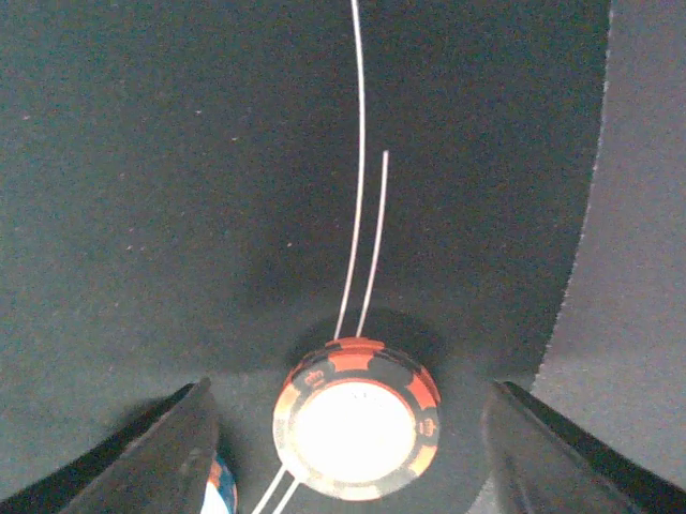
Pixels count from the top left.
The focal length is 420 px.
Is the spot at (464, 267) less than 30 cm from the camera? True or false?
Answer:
True.
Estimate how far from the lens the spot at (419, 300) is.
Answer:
10.4 cm.
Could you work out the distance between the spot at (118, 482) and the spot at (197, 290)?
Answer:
5.2 cm.
